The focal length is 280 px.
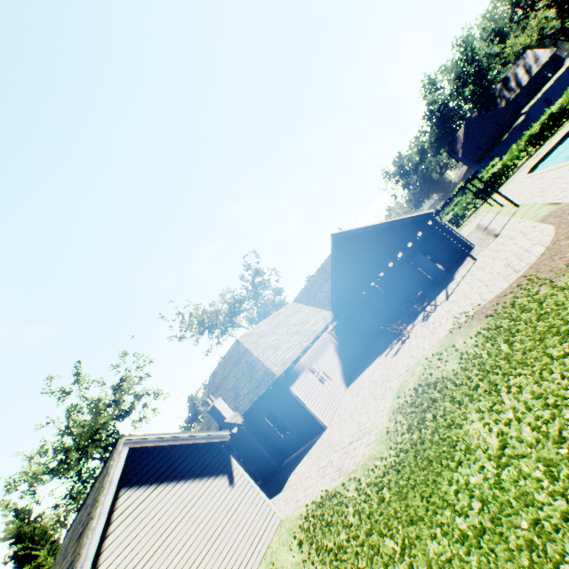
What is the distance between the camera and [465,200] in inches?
1294

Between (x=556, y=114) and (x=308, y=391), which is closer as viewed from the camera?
(x=308, y=391)

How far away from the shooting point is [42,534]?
30.8m

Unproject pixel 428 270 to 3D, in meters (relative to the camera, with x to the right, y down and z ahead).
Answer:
(9.82, -0.94, 19.34)

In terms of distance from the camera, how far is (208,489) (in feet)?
31.3

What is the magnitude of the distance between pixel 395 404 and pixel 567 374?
18.5ft

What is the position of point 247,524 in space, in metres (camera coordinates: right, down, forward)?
(-1.22, 7.95, 9.44)

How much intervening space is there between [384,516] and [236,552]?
579 centimetres

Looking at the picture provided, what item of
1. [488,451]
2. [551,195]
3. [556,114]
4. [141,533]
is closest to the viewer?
[488,451]

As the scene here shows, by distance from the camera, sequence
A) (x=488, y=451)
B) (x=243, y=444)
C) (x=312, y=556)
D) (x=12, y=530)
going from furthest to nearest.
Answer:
(x=12, y=530) > (x=243, y=444) > (x=312, y=556) > (x=488, y=451)

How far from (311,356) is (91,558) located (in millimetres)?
12746

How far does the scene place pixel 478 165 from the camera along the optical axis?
198 ft

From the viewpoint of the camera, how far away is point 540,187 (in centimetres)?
1603

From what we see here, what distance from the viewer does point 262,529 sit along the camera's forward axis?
956cm

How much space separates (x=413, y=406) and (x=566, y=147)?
27828mm

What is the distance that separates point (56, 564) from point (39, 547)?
29.7 m

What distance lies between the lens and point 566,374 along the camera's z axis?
15.8 ft

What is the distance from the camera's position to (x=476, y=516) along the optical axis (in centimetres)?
414

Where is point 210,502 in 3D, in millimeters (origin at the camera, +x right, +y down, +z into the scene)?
(-2430, 7144, 9312)

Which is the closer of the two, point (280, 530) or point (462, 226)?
point (280, 530)

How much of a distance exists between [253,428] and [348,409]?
20.4ft

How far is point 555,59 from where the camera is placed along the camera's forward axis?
51.6 m

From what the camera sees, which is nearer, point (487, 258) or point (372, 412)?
point (372, 412)
